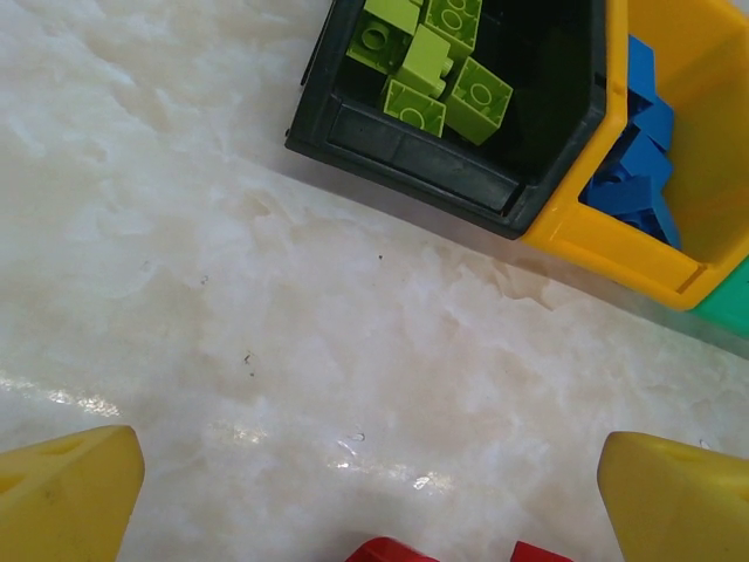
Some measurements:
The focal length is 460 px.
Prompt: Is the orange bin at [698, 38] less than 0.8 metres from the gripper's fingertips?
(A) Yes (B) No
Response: (A)

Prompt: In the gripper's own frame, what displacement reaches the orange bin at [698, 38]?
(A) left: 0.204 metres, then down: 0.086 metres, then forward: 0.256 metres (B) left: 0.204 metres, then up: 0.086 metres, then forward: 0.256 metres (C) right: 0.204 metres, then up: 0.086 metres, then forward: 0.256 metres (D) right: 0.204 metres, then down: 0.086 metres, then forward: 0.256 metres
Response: (C)

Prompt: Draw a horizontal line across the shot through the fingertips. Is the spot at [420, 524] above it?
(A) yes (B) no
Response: (B)

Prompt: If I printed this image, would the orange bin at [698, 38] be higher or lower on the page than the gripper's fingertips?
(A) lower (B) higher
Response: (B)

